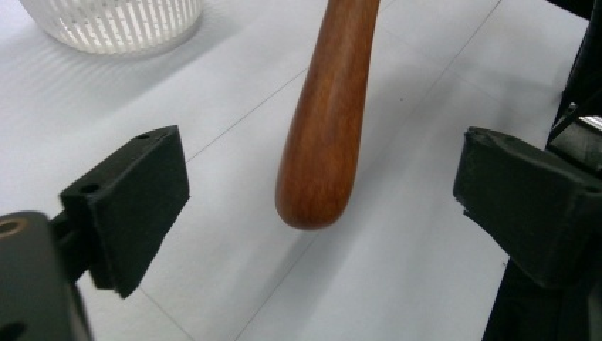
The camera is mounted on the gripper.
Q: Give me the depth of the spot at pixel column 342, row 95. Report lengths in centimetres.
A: About 11 centimetres
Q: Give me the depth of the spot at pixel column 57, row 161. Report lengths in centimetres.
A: About 18 centimetres
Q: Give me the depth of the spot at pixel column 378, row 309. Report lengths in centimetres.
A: About 17 centimetres
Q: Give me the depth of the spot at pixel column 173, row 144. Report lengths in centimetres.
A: About 9 centimetres
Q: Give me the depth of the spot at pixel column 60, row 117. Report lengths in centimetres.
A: About 20 centimetres
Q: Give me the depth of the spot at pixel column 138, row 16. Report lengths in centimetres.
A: About 20 centimetres
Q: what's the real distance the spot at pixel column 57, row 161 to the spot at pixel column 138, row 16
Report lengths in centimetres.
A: About 11 centimetres
